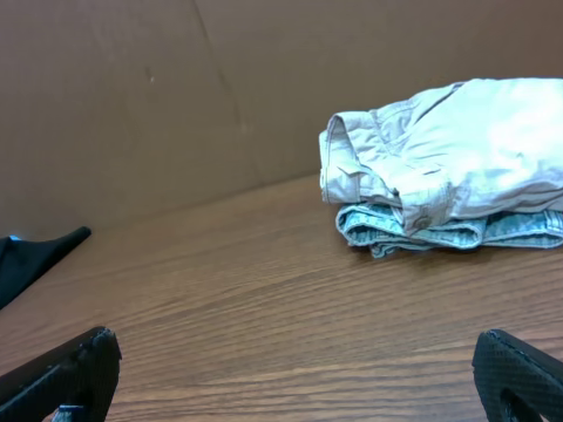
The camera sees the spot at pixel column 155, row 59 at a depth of 54.3 centimetres.
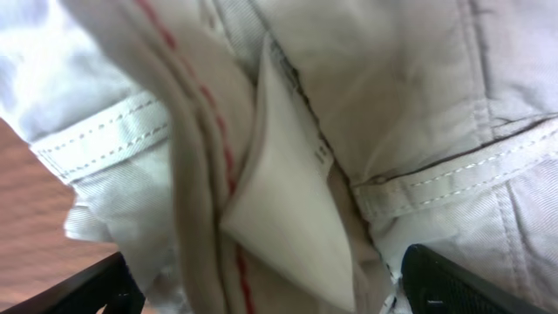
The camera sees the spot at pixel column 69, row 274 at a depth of 12.9 centimetres.
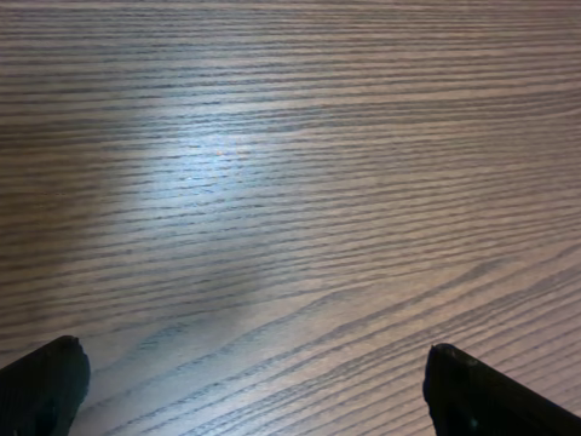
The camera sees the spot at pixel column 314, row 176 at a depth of 19.2 centimetres.
